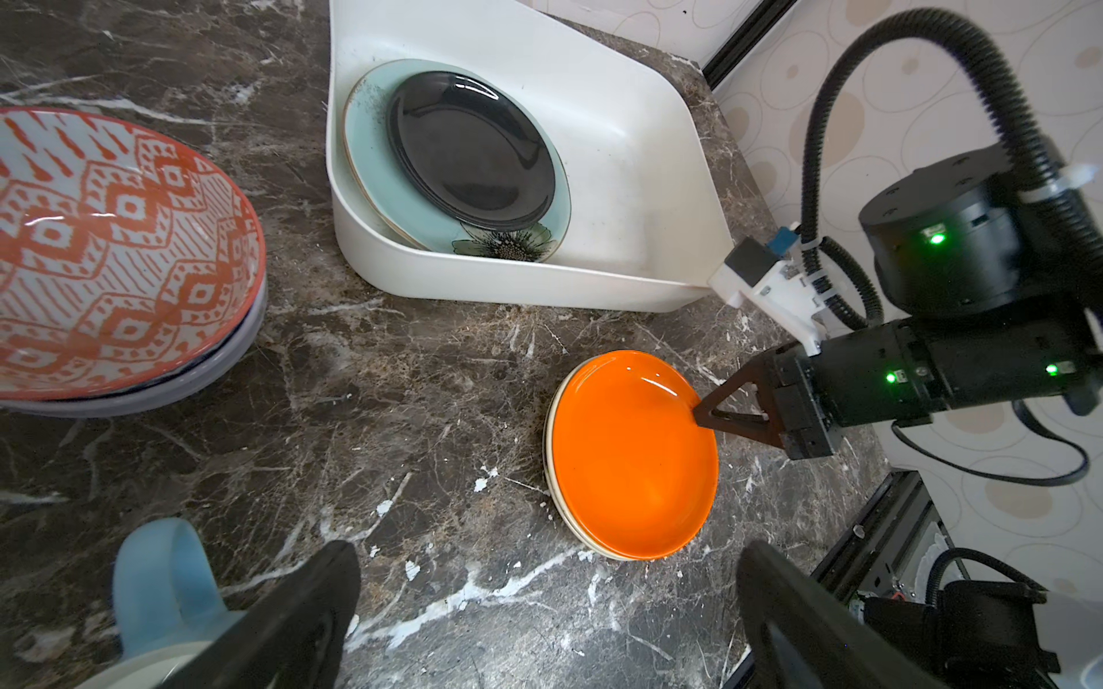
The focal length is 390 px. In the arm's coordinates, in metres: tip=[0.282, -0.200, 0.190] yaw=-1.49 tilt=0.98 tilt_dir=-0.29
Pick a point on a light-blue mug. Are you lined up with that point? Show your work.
Light-blue mug: pixel (161, 573)
Going straight down, the gripper lands at: (403, 545)
Error right in the image ≈ -0.092 m
Error up in the image ≈ -0.003 m
Image right, in the arm's axes = (cos(yaw), sin(yaw)) = (cos(-1.49), sin(-1.49)) = (0.081, -0.997)
Image up, in the arm's axes = (-sin(yaw), cos(yaw)) = (0.997, 0.081)
Move = error right × image right + error up × image up = -0.092 × (0.081, -0.997) + (-0.003) × (0.997, 0.081) = (-0.010, 0.091) m
Target = tip + move = (0.282, -0.200) + (-0.010, 0.091) = (0.272, -0.109) m
Length of the move = √((-0.010)² + 0.091²) = 0.092 m
Lined up (within 0.02 m)? 0.092 ≥ 0.02, so no
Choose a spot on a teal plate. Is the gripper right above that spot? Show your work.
Teal plate: pixel (370, 154)
Going straight down, the gripper lands at: (403, 545)
Error right in the image ≈ -0.063 m
Error up in the image ≈ 0.246 m
Image right, in the arm's axes = (cos(yaw), sin(yaw)) = (cos(-1.49), sin(-1.49)) = (0.081, -0.997)
Image up, in the arm's axes = (-sin(yaw), cos(yaw)) = (0.997, 0.081)
Move = error right × image right + error up × image up = -0.063 × (0.081, -0.997) + 0.246 × (0.997, 0.081) = (0.240, 0.083) m
Target = tip + move = (0.282, -0.200) + (0.240, 0.083) = (0.522, -0.117) m
Length of the move = √(0.240² + 0.083²) = 0.254 m
Lined up (within 0.02 m)? 0.254 ≥ 0.02, so no
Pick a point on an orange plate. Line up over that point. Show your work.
Orange plate: pixel (632, 452)
Going straight down, the gripper lands at: (403, 545)
Error right in the image ≈ 0.177 m
Error up in the image ≈ 0.063 m
Image right, in the arm's axes = (cos(yaw), sin(yaw)) = (cos(-1.49), sin(-1.49)) = (0.081, -0.997)
Image up, in the arm's axes = (-sin(yaw), cos(yaw)) = (0.997, 0.081)
Move = error right × image right + error up × image up = 0.177 × (0.081, -0.997) + 0.063 × (0.997, 0.081) = (0.077, -0.171) m
Target = tip + move = (0.282, -0.200) + (0.077, -0.171) = (0.359, -0.371) m
Length of the move = √(0.077² + (-0.171)²) = 0.188 m
Already lined up (within 0.02 m)? 0.188 ≥ 0.02, so no
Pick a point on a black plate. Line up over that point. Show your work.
Black plate: pixel (471, 149)
Going straight down, the gripper lands at: (403, 545)
Error right in the image ≈ 0.013 m
Error up in the image ≈ 0.297 m
Image right, in the arm's axes = (cos(yaw), sin(yaw)) = (cos(-1.49), sin(-1.49)) = (0.081, -0.997)
Image up, in the arm's axes = (-sin(yaw), cos(yaw)) = (0.997, 0.081)
Move = error right × image right + error up × image up = 0.013 × (0.081, -0.997) + 0.297 × (0.997, 0.081) = (0.297, 0.011) m
Target = tip + move = (0.282, -0.200) + (0.297, 0.011) = (0.579, -0.189) m
Length of the move = √(0.297² + 0.011²) = 0.297 m
Already lined up (within 0.02 m)? 0.297 ≥ 0.02, so no
